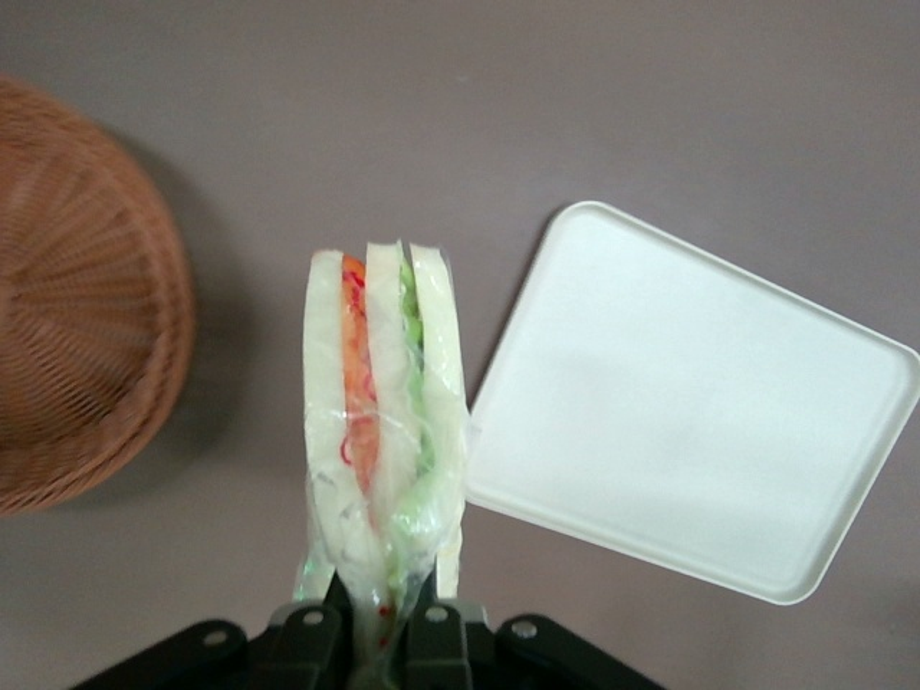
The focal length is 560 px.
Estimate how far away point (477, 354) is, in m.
0.456
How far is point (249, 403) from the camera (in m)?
0.442
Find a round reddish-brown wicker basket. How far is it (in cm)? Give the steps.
Pixel: (97, 302)
Opposite edges: (97, 128), (97, 483)
Span in pixels = 483 − 128 = 355 px
Actual span ≈ 23.4 cm
Depth = focal length × actual span ÷ span in pixels = 560 × 23.4 ÷ 355 = 36.9 cm
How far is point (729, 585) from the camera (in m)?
0.522
